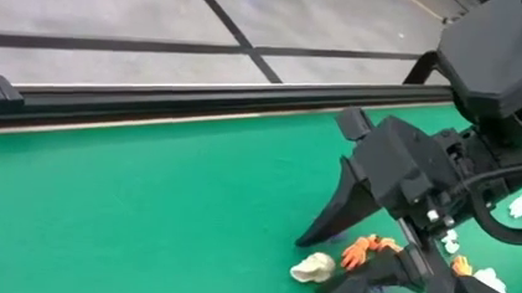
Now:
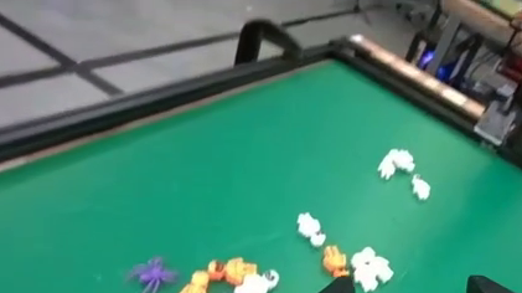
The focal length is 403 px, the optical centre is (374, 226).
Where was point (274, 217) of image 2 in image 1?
hidden
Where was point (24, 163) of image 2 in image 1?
[260, 116]
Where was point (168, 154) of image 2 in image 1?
[351, 140]
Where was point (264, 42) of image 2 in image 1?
[434, 72]
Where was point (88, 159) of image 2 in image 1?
[299, 126]
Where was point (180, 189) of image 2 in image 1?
hidden
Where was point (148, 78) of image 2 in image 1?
[302, 74]
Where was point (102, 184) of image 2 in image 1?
[305, 148]
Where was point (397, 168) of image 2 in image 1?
out of view
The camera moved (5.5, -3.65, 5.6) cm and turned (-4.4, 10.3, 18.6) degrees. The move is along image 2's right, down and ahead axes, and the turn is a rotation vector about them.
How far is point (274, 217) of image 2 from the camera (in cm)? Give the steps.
Match in image 1: hidden, so can't triangulate
Depth ≈ 36.9 cm
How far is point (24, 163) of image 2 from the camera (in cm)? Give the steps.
Match in image 1: (260, 116)
Lens distortion: too large to triangulate
Depth ≈ 30.5 cm
